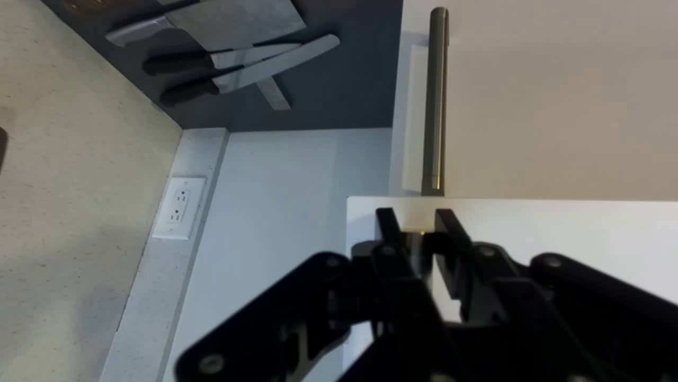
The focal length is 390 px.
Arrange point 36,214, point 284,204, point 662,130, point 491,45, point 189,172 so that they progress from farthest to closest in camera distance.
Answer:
1. point 189,172
2. point 284,204
3. point 36,214
4. point 491,45
5. point 662,130

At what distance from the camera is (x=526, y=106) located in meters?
0.312

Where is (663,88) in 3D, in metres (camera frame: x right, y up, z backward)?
(0.242, 0.078, -0.292)

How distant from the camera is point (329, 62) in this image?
56.2 cm

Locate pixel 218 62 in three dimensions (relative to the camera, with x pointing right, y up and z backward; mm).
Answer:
(-184, 194, -581)

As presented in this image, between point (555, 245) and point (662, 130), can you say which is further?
point (662, 130)

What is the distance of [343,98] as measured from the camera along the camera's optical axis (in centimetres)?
63.6

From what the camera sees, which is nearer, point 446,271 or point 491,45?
point 446,271

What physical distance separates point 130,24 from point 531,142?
0.524m

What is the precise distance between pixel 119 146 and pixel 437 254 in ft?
2.090

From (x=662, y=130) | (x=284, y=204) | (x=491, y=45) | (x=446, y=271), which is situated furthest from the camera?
(x=284, y=204)

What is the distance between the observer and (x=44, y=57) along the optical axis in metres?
0.523

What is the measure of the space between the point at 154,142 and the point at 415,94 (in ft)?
1.821

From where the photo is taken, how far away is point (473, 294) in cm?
12.0

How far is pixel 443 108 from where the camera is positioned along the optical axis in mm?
294

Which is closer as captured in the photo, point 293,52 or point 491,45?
point 491,45

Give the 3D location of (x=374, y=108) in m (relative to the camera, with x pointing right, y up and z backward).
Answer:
(0.056, 0.141, -0.651)

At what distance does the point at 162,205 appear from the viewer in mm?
725

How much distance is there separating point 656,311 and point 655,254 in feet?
0.421

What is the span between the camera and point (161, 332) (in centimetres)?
63.1

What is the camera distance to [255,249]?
665 mm

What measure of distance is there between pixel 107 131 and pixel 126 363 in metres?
0.371

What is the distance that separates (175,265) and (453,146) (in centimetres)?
54.6
